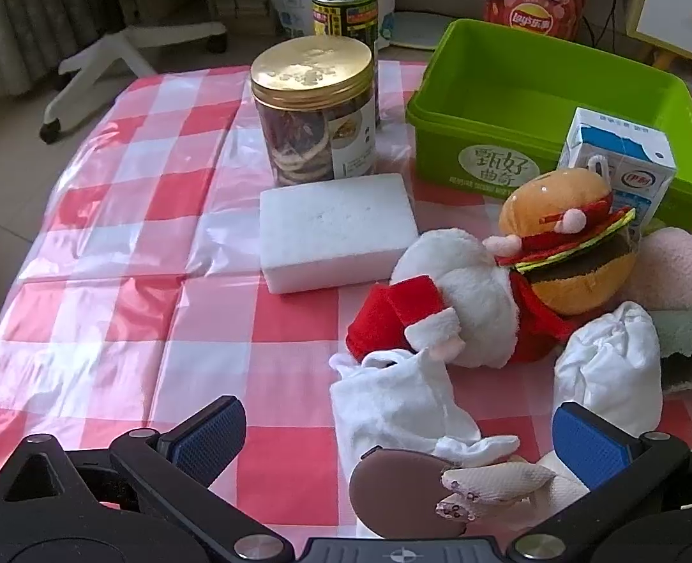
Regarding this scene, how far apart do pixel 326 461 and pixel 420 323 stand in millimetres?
89

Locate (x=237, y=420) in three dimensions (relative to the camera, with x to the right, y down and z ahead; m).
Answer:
(-0.033, 0.040, 0.134)

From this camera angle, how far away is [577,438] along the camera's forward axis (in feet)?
0.373

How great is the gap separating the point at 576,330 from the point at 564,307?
0.015 m

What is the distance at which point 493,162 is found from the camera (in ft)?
1.047

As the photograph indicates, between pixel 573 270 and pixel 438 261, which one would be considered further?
pixel 438 261

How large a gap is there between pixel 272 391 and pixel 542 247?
6.52 inches

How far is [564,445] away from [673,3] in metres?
1.043

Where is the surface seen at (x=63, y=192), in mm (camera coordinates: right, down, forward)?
(-279, -88, 403)

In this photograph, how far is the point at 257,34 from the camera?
1210 millimetres

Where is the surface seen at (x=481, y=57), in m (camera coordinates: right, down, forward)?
(0.129, -0.226, 0.426)

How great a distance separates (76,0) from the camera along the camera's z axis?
1.146 metres

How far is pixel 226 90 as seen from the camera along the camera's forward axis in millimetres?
465

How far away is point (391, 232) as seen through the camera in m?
0.289

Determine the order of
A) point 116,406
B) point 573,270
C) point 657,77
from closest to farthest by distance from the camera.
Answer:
1. point 573,270
2. point 116,406
3. point 657,77

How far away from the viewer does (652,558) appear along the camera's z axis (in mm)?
46

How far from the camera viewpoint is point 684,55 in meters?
0.763

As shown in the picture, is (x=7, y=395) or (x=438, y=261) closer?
(x=438, y=261)

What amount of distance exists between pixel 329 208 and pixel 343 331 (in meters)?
0.079

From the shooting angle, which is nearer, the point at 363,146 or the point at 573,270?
the point at 573,270

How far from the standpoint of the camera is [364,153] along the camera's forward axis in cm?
32.4

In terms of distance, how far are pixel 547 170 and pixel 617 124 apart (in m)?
0.072

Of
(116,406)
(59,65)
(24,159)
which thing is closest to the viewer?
(116,406)
